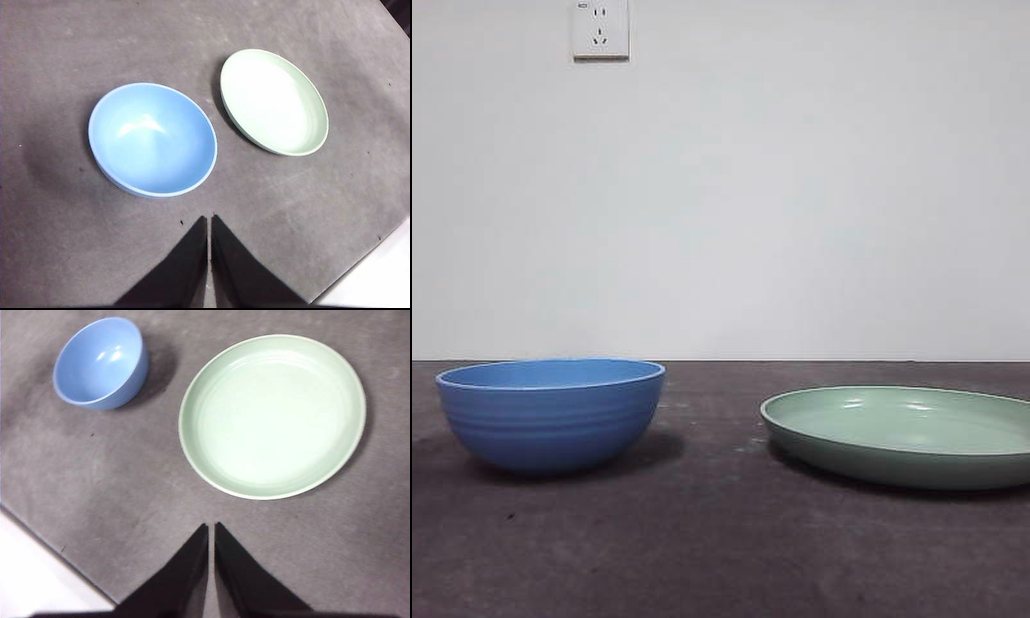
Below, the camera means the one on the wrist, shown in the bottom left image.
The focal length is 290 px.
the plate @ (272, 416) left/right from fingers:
Right: 0.07 meters
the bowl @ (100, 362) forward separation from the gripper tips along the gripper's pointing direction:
0.36 meters
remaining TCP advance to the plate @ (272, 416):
0.23 meters
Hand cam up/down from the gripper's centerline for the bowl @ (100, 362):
Up
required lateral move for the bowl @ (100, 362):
Left
